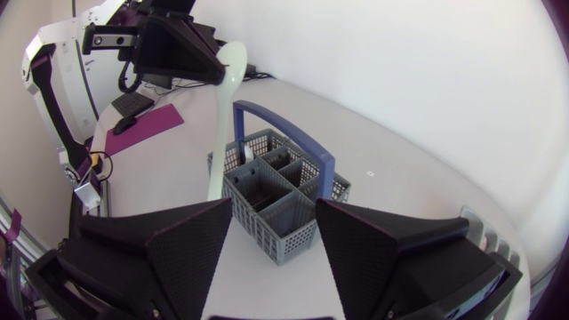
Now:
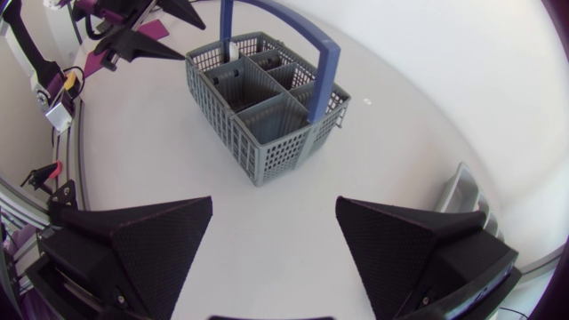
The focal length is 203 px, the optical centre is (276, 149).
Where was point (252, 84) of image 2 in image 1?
[267, 180]
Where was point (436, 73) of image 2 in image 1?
[431, 125]
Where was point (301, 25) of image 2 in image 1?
[302, 142]
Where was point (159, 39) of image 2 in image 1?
[175, 127]
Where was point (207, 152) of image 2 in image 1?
[233, 239]
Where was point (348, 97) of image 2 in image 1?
[348, 184]
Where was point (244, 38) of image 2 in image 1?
[256, 136]
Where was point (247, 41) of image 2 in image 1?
[258, 138]
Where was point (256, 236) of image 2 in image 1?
[281, 305]
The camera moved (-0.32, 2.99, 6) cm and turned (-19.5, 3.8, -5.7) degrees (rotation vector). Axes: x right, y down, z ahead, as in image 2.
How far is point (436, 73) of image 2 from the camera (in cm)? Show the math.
In image 1: (431, 125)
Lens distortion: too large to triangulate
Depth by eye: about 44.9 cm
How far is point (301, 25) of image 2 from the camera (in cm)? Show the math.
In image 1: (302, 142)
Lens distortion: too large to triangulate
Depth by eye: about 16.0 cm
